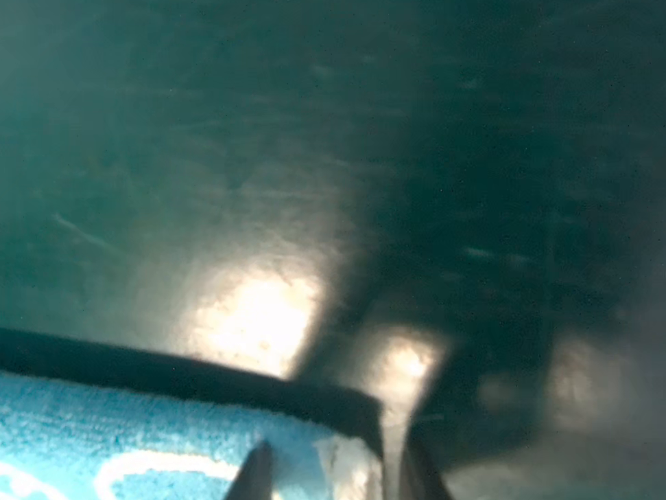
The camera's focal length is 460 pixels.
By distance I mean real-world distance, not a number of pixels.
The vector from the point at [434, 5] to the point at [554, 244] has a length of 3.7 centimetres.
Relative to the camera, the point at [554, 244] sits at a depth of 7.1 centimetres.
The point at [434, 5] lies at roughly 6.1 centimetres from the camera.
